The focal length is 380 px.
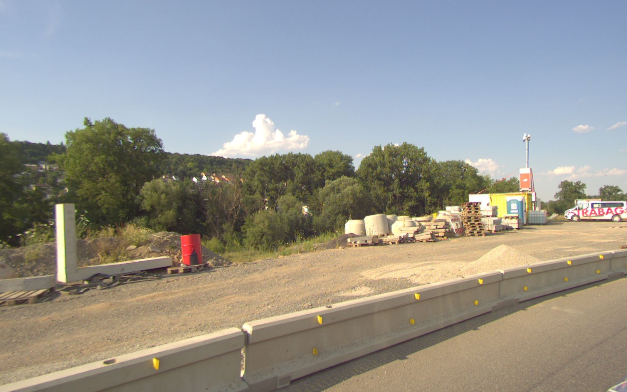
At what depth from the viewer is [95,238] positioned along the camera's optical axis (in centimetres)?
1152

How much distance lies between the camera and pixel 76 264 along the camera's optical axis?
9191mm

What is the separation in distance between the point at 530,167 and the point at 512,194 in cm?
710

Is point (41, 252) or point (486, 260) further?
point (41, 252)

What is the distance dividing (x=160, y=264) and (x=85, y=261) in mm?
2068

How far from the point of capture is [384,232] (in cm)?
2052

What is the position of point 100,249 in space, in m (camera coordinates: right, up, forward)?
(-6.28, -1.51, 11.25)

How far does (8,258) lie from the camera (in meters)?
9.92

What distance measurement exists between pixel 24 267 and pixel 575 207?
4493 centimetres

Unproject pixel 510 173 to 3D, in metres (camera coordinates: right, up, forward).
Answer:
(19.81, 2.21, 38.50)

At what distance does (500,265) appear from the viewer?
747 centimetres

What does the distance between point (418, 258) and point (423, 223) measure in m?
10.4

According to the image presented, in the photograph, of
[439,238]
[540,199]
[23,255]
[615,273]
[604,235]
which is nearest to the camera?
[615,273]

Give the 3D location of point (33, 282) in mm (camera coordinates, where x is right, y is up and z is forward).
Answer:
(-5935, -1767, 8110)

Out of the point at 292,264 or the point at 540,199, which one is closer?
the point at 292,264

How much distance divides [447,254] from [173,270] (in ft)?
27.5

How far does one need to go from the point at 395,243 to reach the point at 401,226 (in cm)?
285

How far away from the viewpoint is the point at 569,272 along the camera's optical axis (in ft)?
21.5

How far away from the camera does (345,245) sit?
1585cm

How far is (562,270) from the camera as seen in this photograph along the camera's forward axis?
6349 millimetres

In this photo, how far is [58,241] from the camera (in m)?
9.27

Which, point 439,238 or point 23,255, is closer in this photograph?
point 23,255

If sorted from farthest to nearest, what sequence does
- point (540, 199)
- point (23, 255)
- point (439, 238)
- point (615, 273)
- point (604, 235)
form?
point (540, 199) > point (604, 235) > point (439, 238) > point (23, 255) > point (615, 273)
